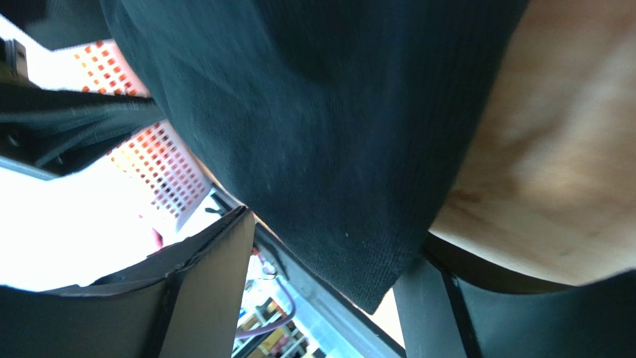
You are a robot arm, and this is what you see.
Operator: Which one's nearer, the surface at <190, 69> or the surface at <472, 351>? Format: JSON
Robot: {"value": "surface at <472, 351>"}
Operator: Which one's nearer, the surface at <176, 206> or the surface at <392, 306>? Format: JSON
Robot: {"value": "surface at <392, 306>"}
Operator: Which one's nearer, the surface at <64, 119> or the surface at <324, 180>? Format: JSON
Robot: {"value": "surface at <324, 180>"}
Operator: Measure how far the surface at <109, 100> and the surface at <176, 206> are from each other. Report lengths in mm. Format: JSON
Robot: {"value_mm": 358}
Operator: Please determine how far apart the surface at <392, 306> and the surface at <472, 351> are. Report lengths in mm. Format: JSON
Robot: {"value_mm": 173}
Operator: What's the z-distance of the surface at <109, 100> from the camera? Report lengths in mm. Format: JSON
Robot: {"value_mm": 171}
